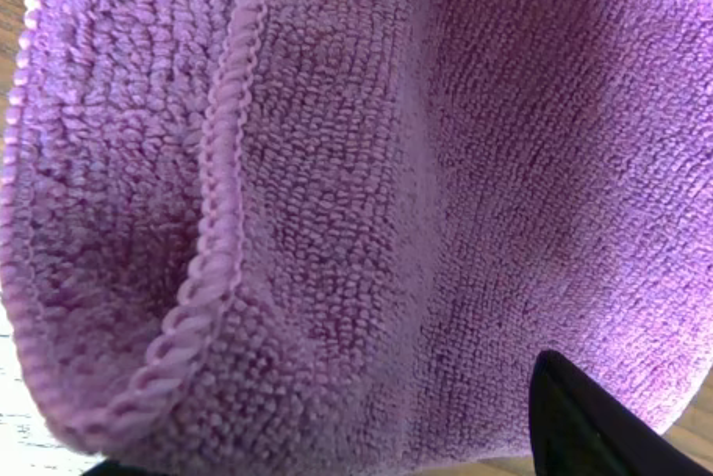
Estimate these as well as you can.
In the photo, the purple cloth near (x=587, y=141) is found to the right of the gripper.
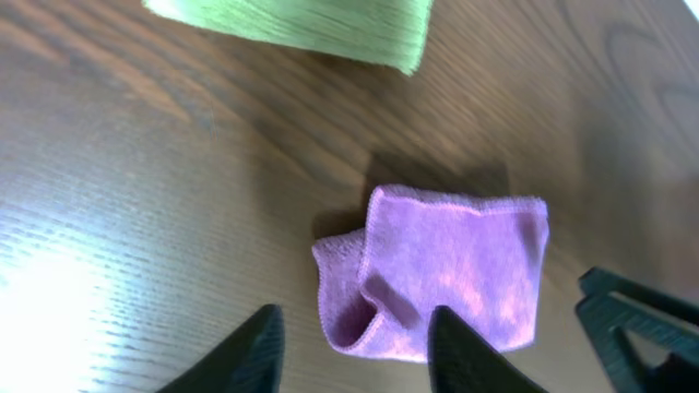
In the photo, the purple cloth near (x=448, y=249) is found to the right of the gripper.
